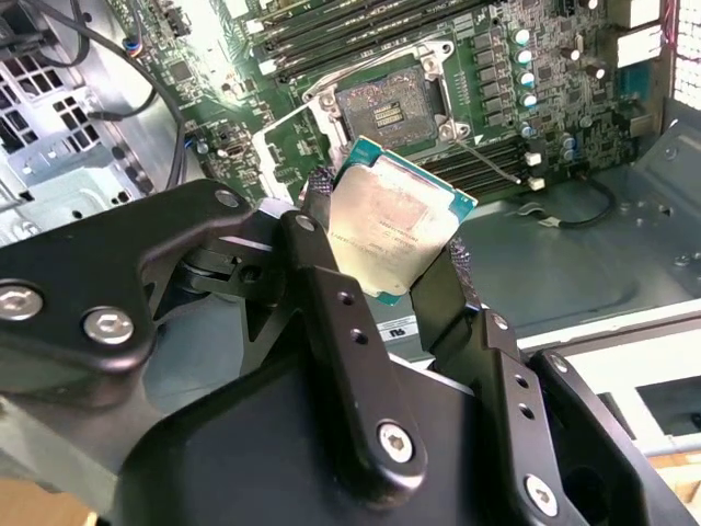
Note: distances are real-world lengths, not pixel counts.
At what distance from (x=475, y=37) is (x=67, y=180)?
0.840 feet

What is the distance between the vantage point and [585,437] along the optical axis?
0.311ft

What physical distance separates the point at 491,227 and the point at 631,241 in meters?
0.091

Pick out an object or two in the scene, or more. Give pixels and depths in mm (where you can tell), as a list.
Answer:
- cpu cover (294,144): 313 mm
- thin wire locking lever (492,163)

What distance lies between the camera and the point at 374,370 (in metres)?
0.072

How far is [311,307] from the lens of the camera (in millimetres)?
83

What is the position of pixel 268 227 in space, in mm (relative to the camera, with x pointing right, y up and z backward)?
(-20, 9, -112)

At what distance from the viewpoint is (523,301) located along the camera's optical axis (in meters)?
0.248

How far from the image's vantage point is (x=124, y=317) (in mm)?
63

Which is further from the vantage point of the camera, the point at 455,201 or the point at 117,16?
the point at 117,16

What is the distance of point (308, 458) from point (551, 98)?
30.1 centimetres

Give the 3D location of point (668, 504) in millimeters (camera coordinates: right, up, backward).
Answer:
(60, -46, -81)

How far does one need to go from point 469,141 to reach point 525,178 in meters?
0.049

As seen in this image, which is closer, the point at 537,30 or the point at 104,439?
the point at 104,439

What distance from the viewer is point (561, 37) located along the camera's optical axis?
0.880 ft

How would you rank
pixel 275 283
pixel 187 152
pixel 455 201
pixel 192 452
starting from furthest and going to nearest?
pixel 187 152
pixel 455 201
pixel 275 283
pixel 192 452

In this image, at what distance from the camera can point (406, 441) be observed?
63mm

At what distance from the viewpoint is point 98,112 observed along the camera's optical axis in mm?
313
